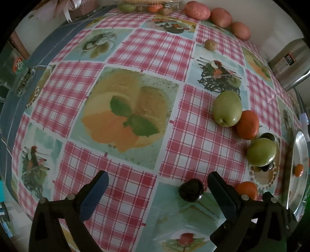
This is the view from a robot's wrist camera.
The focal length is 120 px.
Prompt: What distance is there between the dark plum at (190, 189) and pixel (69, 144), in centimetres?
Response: approx. 15.5cm

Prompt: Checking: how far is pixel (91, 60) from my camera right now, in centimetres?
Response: approx. 15.0cm

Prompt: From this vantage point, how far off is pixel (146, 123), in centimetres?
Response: approx. 13.6cm

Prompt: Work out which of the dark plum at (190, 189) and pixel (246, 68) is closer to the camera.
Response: the dark plum at (190, 189)

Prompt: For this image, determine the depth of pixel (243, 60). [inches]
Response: approx. 7.1in

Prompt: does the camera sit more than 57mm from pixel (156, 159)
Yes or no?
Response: yes

